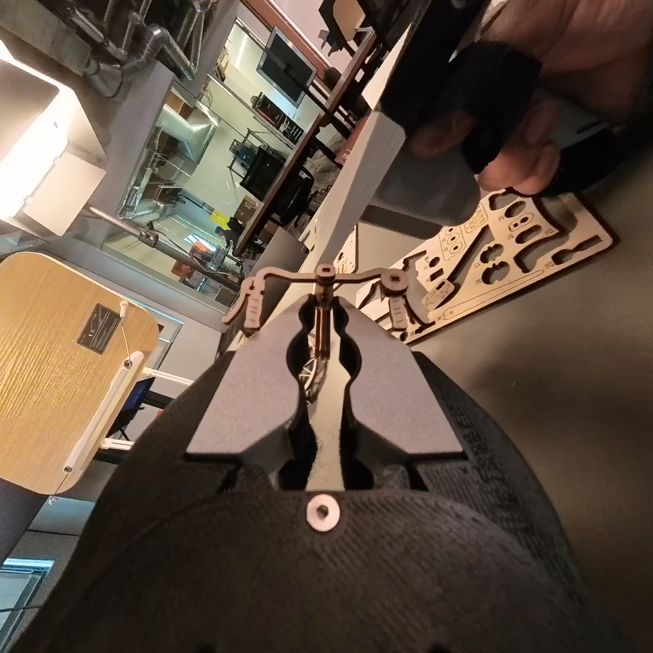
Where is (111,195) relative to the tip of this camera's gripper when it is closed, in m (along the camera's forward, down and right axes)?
(3.993, -1.969, -3.250)

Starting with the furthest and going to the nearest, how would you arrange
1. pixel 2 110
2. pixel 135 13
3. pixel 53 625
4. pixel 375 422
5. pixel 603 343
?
pixel 135 13
pixel 2 110
pixel 603 343
pixel 375 422
pixel 53 625

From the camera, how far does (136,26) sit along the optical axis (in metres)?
3.29

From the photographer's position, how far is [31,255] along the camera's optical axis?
39.6 cm

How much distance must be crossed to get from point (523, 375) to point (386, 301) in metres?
0.12

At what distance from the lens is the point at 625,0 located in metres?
0.09

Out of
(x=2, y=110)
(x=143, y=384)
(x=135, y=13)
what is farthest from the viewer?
(x=135, y=13)

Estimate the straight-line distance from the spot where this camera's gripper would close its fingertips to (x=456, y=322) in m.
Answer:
0.08

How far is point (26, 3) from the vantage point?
2.09 m

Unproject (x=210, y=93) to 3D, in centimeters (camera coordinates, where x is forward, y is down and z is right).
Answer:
(489.9, -416.9, -208.3)

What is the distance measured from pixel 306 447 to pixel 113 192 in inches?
215.54

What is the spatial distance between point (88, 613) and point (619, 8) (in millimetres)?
205

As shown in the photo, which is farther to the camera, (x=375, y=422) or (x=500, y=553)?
(x=375, y=422)

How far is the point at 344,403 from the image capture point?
21.5 centimetres

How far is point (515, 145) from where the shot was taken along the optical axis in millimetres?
122

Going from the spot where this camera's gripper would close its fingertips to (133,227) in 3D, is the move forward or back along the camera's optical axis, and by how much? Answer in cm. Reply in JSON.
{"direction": "forward", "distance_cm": 51.4}

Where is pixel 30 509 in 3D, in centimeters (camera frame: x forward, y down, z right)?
(97.1, 65.1, -105.1)

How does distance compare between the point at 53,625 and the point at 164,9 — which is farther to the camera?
the point at 164,9

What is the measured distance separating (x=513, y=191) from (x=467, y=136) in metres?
0.08

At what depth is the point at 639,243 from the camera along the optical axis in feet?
0.36

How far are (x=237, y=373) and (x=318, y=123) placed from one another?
7.844 ft

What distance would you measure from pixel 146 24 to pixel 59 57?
1.85 metres

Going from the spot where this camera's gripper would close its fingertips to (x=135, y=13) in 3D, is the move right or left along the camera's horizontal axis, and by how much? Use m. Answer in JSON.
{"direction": "left", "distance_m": 2.213}

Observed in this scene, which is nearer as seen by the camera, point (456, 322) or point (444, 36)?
point (444, 36)

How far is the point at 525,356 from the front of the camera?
0.412 feet

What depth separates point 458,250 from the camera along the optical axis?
0.604ft

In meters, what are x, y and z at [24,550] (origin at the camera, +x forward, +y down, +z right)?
(1.819, 1.485, -2.005)
